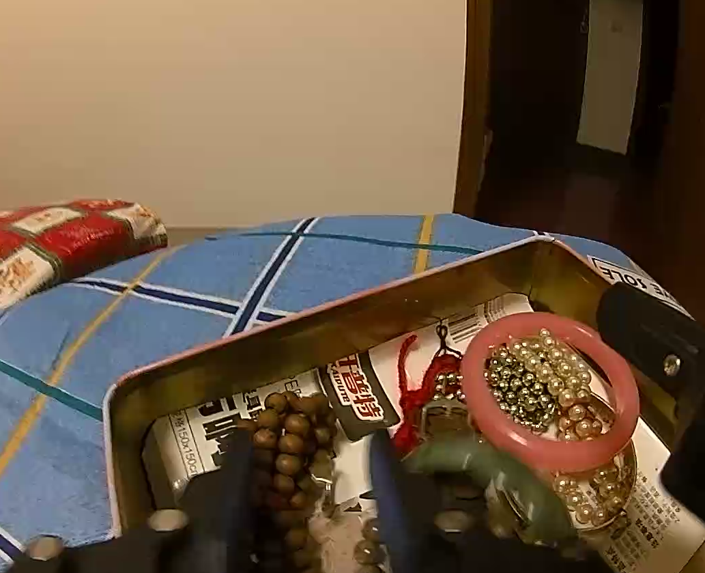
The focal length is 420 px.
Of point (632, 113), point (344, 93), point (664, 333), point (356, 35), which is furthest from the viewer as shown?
point (632, 113)

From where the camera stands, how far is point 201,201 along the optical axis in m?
1.328

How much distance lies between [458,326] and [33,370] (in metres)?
0.215

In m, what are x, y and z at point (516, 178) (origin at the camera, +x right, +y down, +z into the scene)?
(0.923, -0.617, 2.188)

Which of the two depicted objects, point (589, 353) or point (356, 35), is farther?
point (356, 35)

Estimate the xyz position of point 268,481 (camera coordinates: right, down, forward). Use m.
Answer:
(-0.025, 0.059, 0.117)

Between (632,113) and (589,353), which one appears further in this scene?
(632,113)

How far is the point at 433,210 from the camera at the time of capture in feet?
4.198

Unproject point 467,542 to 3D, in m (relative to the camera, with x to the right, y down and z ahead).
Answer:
(0.024, 0.049, 0.069)

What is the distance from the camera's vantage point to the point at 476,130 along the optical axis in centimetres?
111.4

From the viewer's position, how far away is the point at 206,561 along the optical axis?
2.42 inches

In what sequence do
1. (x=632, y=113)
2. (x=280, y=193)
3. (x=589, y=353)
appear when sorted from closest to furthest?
1. (x=589, y=353)
2. (x=280, y=193)
3. (x=632, y=113)

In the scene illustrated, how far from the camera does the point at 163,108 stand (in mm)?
1131

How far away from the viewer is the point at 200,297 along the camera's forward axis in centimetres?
21.7

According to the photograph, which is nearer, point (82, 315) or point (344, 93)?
point (82, 315)

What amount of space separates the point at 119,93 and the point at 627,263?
1.393 metres

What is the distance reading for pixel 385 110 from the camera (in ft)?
3.636

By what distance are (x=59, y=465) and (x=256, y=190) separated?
1232 mm

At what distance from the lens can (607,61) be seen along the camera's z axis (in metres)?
2.158

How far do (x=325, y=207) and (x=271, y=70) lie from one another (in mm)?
462

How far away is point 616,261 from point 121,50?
1368 mm

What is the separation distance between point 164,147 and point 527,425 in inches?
53.47

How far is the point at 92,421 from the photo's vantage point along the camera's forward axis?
15.3 centimetres
